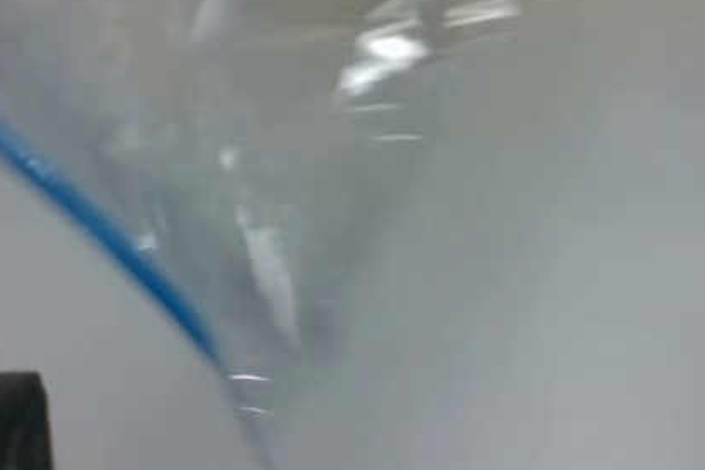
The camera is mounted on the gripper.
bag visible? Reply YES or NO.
YES
